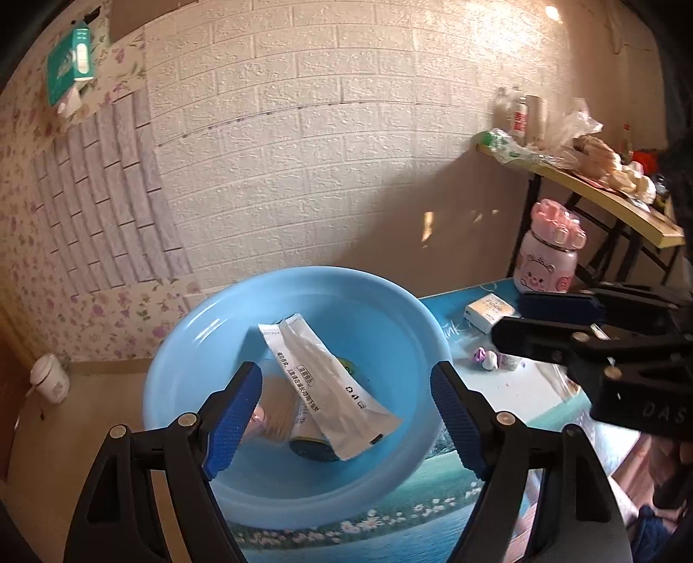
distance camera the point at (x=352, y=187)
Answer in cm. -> About 66.6 cm
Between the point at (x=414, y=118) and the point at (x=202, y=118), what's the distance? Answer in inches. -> About 21.1 in
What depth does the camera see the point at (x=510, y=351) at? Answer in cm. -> About 10.9 cm
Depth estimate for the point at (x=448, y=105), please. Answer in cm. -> About 54.9 cm
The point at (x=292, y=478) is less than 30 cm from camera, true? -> Yes
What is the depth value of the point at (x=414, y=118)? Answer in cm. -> About 56.8 cm
